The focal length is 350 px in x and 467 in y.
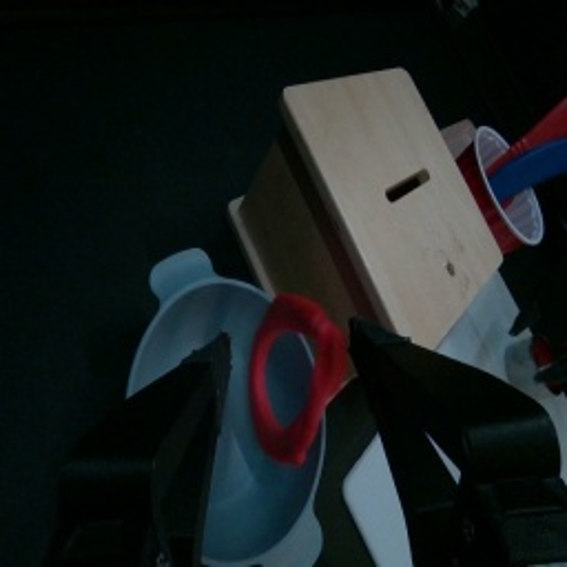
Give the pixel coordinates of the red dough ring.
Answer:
[326,353]

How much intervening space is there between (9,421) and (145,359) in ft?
0.283

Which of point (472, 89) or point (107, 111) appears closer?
point (107, 111)

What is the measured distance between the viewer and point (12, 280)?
0.714ft

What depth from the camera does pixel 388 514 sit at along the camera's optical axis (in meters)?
0.291

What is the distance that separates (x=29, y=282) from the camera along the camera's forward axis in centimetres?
22.2

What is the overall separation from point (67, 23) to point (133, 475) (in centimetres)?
33.6

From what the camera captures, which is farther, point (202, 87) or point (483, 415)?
point (202, 87)

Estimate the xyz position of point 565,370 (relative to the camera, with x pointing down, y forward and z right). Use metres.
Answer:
(0.071, 0.369, 0.305)

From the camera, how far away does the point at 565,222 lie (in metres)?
0.649

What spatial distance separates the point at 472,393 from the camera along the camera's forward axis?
3.24 inches

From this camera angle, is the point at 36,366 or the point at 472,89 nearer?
the point at 36,366

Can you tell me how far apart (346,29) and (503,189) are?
303 millimetres

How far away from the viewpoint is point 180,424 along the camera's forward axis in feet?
0.280

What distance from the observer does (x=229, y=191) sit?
1.046ft

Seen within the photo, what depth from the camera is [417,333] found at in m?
0.212

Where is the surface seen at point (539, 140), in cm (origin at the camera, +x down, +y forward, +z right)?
(-10.7, 34.1, 25.5)

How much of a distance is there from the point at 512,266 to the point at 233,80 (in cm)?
46.4
